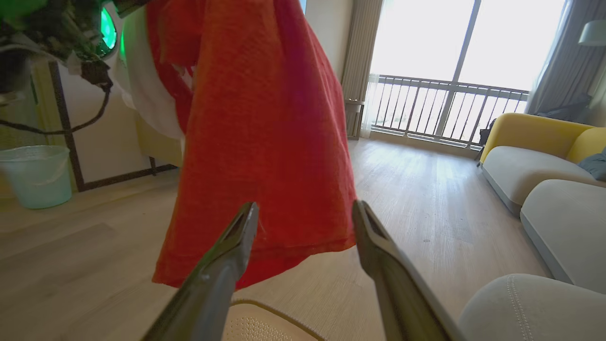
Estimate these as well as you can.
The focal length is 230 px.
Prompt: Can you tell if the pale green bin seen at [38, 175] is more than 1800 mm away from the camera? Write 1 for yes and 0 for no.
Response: 0

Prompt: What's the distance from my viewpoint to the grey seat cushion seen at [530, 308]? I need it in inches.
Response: 13.8 in

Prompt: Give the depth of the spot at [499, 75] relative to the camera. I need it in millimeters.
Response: 2795 mm

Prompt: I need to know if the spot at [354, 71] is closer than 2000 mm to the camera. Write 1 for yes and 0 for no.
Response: 0

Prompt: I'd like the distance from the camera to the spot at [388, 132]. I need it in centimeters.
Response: 346.3 cm

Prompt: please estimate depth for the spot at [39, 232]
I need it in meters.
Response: 0.890 m

